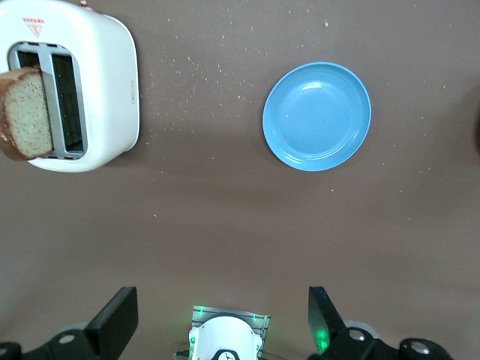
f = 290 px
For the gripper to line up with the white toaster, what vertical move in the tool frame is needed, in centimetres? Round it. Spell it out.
up: twenty-one centimetres
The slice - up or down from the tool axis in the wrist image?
up
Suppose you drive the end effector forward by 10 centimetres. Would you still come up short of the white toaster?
yes
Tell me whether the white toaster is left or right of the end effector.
left
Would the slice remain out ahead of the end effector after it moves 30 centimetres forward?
no
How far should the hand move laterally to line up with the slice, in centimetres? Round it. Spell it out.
left: twenty-five centimetres
